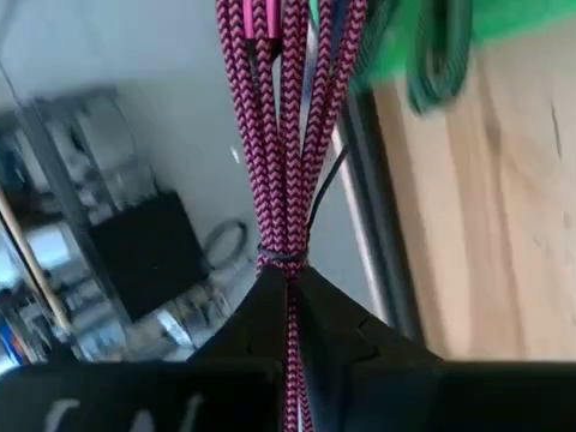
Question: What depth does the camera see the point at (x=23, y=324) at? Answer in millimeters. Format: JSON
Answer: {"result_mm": 2674}

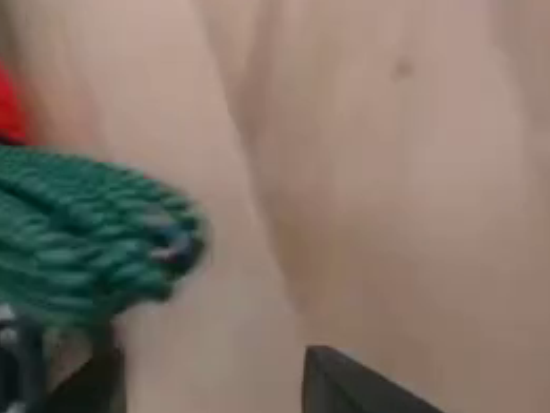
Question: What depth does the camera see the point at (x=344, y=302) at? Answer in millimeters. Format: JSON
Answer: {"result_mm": 127}

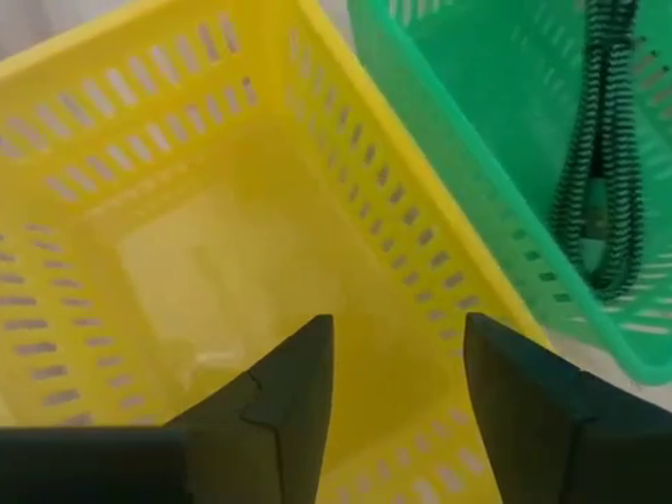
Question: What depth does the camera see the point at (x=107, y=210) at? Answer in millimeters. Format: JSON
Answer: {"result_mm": 165}

